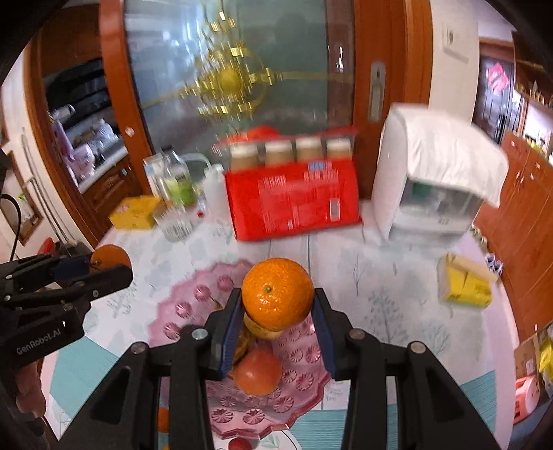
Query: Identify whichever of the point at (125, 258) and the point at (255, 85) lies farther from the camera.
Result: point at (255, 85)
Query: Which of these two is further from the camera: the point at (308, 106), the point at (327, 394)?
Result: point at (308, 106)
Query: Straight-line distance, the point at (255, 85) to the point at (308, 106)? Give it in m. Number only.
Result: 0.143
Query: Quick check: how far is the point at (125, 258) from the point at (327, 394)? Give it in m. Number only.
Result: 0.313
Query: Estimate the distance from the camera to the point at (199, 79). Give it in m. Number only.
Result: 0.409
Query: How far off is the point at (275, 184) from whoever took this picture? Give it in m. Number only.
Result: 0.401
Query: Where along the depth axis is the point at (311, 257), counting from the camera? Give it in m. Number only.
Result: 0.436
